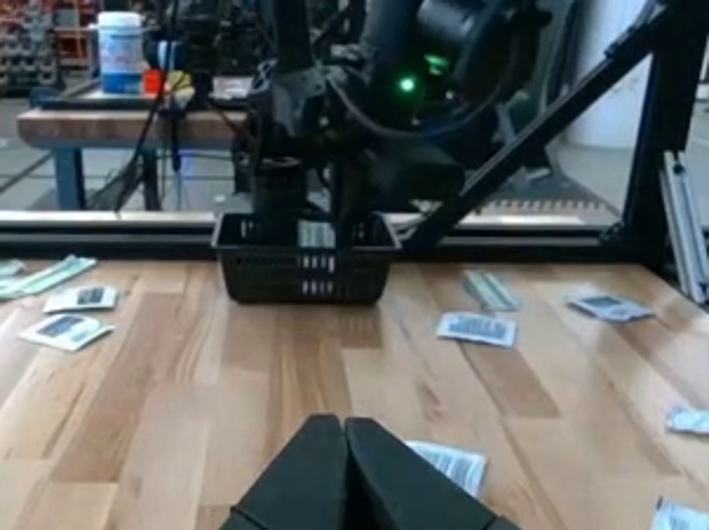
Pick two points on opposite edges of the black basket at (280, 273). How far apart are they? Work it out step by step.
Actual span ≈ 14.4 cm
Opposite edges: (219, 259), (393, 259)
Span in the image = 393 - 219 = 174 px
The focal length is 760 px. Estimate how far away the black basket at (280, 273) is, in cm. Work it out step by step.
Depth = focal length × actual span / span in the image = 760 × 14.4 / 174 = 62.9 cm
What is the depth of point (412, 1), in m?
0.505
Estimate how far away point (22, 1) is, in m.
4.180
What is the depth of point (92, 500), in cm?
39.3
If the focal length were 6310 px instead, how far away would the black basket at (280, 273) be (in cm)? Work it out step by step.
Depth = focal length × actual span / span in the image = 6310 × 14.4 / 174 = 522.2 cm
